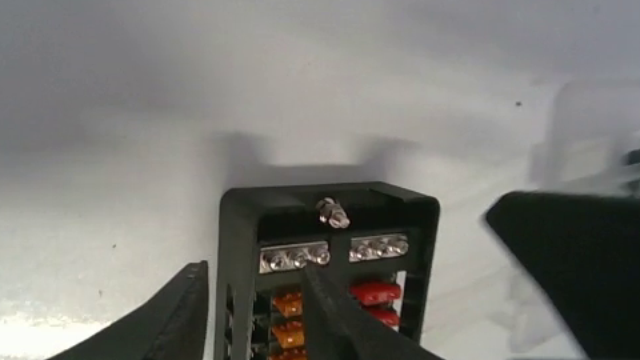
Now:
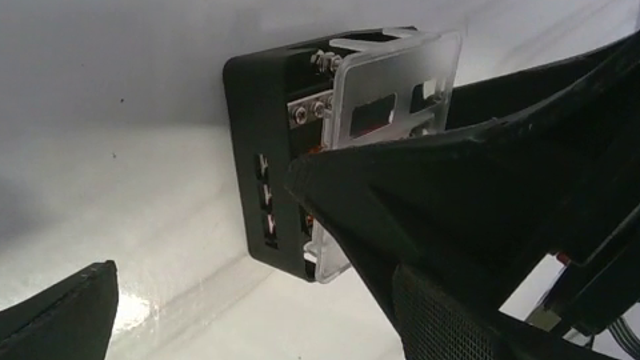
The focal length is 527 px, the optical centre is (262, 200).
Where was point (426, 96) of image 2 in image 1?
moved
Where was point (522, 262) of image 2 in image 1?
moved
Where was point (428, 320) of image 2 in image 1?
on the gripper
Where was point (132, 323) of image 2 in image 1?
out of view
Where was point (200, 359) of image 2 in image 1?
out of view
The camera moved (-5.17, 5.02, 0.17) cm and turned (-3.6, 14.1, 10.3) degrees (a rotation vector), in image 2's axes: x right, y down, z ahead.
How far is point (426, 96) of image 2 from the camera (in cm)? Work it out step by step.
Same point in image 1: it moved, so can't triangulate
Estimated depth ≈ 20.3 cm
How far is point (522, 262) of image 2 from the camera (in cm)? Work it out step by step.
Same point in image 1: it moved, so can't triangulate
Estimated depth ≈ 11.9 cm
